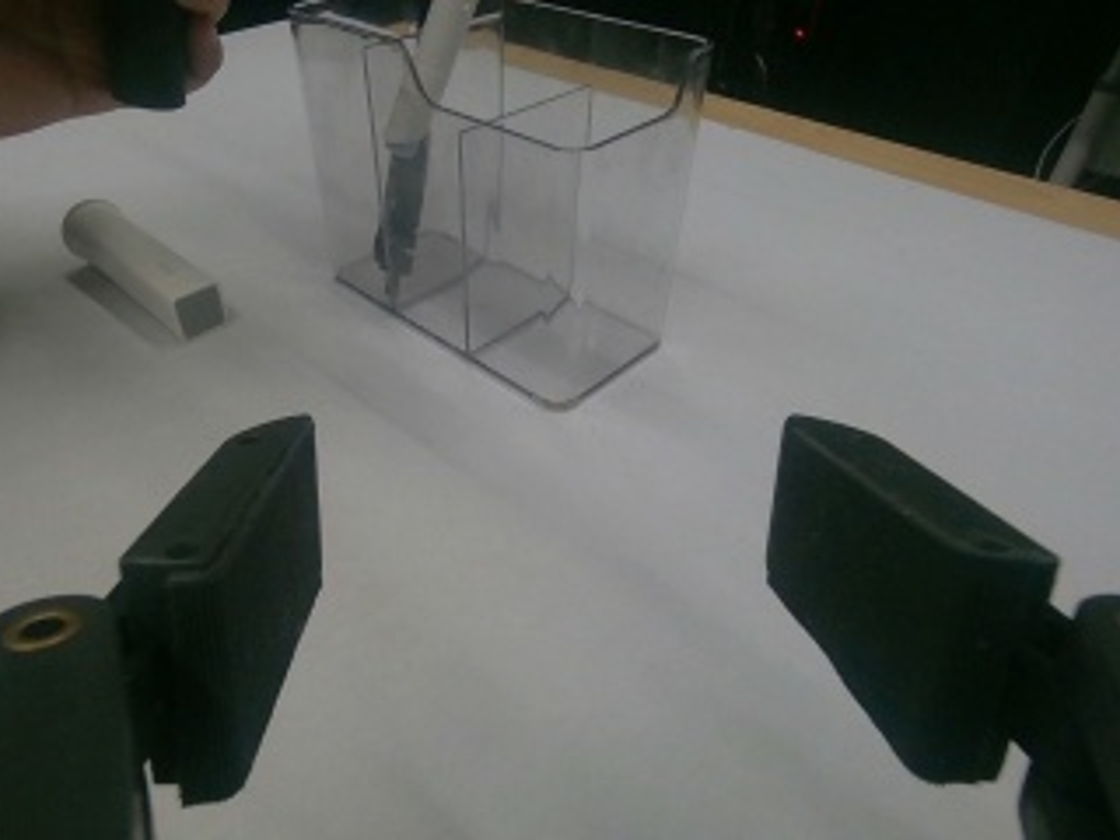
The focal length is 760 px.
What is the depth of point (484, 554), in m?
0.202
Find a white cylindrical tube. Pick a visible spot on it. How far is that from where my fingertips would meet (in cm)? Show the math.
Where the fingertips would meet: pixel (525, 464), depth ~ 11.2 cm
White cylindrical tube: pixel (152, 274), depth ~ 27.9 cm
Ahead = object depth - fingertip depth = 27.9 - 11.2 = 16.7 cm
Right of the fingertips ~ -12.4 cm
Down from the fingertips ~ -6.0 cm
Distance = sqrt(ahead**2 + right**2 + down**2) = sqrt(16.7**2 + (-12.4)**2 + (-6.0)**2) = 21.6 cm
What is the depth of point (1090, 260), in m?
0.316
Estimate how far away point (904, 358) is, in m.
0.265
